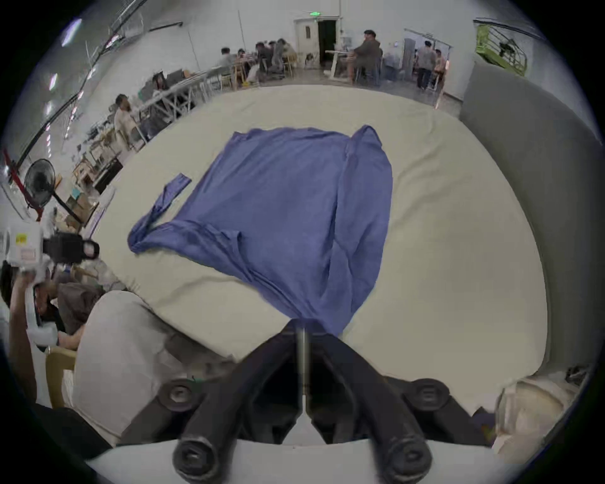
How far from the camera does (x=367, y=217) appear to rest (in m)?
0.321

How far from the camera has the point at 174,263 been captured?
30.1 cm

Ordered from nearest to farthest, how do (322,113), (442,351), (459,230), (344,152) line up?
(442,351)
(459,230)
(344,152)
(322,113)

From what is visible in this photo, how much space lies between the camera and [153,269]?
0.298 metres

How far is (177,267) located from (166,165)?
49.9cm

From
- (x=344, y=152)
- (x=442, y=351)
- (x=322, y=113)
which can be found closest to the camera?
(x=442, y=351)

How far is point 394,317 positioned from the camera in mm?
232

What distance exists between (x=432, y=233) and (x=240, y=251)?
36.8 centimetres

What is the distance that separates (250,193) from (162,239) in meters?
0.230

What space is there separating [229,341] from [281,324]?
0.085 m

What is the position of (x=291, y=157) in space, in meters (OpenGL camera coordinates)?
(-0.030, 0.226, -0.444)

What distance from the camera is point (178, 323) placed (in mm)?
239

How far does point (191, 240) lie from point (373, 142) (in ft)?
1.742

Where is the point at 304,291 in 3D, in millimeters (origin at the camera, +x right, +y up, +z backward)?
(3, -73, -258)

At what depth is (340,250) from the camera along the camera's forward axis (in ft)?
0.931

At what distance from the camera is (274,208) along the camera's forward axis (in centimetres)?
35.6

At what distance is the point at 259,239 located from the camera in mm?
315

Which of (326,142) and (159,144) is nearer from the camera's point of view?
(326,142)

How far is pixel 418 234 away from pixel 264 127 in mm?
599

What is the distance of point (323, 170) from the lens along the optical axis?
404 millimetres

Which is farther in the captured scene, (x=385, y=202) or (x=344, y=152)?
(x=344, y=152)

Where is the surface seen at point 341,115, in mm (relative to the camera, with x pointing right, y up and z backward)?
(153, 496, -580)

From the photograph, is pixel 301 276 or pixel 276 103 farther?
pixel 276 103
